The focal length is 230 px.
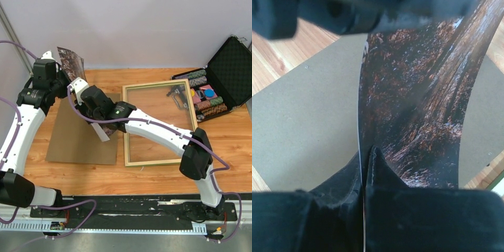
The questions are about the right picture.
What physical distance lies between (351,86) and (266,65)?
152 mm

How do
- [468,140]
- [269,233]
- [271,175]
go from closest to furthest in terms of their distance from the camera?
[269,233] → [271,175] → [468,140]

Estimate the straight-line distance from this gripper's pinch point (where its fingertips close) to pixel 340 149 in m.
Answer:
0.192

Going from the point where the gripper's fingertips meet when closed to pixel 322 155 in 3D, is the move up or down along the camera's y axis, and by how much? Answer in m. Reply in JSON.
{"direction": "down", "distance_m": 0.026}

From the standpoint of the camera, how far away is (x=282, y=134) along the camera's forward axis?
1.079 ft

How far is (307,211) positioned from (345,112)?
31.2 cm

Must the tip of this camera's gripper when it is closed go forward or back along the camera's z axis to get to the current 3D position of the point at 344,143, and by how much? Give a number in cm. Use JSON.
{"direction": "forward", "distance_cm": 18.7}

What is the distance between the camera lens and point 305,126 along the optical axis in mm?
334

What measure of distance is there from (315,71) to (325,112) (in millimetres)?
68

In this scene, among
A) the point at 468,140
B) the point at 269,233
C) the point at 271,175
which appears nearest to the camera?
the point at 269,233

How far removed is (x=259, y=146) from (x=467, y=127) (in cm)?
31.7

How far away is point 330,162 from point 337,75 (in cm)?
13.5

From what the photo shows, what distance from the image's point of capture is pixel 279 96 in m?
0.338

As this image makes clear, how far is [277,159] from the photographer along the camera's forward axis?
1.057ft

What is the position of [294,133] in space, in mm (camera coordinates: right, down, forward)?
(-123, 11, 331)

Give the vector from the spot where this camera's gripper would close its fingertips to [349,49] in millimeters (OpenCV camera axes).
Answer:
(-39, -140, 212)

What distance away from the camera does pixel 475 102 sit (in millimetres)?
368

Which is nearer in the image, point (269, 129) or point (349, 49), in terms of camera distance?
point (269, 129)

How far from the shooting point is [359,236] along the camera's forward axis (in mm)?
81

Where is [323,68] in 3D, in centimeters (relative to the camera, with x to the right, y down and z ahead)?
(-8.5, -8.9, 35.2)

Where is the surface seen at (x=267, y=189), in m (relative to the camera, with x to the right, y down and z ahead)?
(-0.168, 0.097, 0.340)

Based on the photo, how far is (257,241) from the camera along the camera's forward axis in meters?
0.030

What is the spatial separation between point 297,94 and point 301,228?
0.332 metres

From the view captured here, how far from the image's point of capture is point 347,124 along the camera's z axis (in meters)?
0.341

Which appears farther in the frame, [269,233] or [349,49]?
[349,49]

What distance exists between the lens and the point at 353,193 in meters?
0.076

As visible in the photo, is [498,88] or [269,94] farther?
[498,88]
